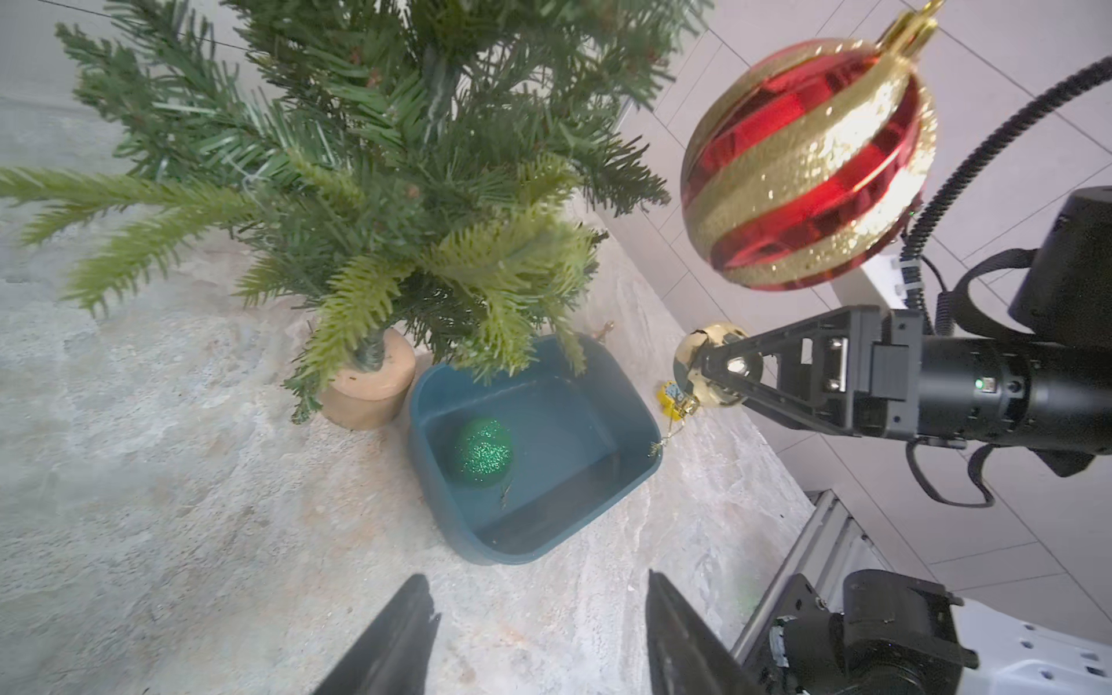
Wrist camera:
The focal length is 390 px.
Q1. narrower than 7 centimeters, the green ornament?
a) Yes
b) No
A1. a

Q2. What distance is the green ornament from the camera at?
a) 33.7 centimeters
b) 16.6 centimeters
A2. a

